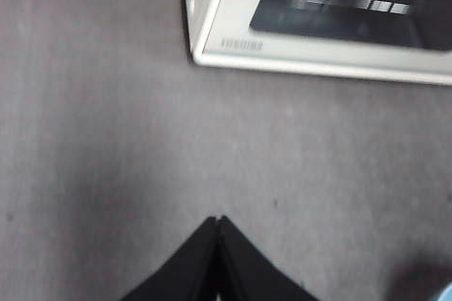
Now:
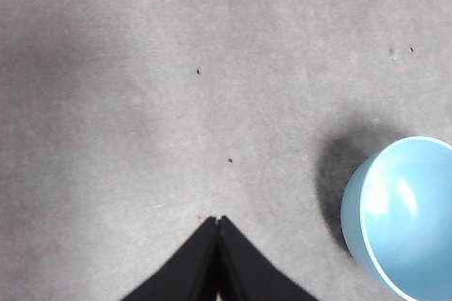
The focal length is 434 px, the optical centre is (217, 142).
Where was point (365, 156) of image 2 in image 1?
[432, 292]
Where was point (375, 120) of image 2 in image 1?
[440, 261]
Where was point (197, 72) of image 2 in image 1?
[274, 204]
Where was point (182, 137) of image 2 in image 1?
hidden
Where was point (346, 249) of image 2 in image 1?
out of view
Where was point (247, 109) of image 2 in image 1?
[318, 239]
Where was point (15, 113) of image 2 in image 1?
[128, 227]
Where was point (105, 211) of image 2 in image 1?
out of view
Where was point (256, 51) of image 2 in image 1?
[325, 190]
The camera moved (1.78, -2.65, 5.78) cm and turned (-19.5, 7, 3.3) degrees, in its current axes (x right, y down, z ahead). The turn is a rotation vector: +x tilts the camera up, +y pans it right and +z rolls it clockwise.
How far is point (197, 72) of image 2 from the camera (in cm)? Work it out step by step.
Same point in image 1: (274, 204)
Lens distortion: small
Without the rotation = (274, 204) rotated by (19.5, -7, -3.3) degrees = (220, 53)
Disparity in x = 220 − 197 = 23 px
Pixels from centre = 220 − 217 = 3 px
Depth = (focal length × move right − pixels from centre × move ahead) / disparity = (434 × 1.78 − 3 × 5.78) / 23 = (772.52 − 17.34) / 23 = 755.18 / 23 = 32.8 cm
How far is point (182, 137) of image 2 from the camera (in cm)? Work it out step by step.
Same point in image 1: hidden, so can't triangulate
Estimated depth ≈ 32.0 cm
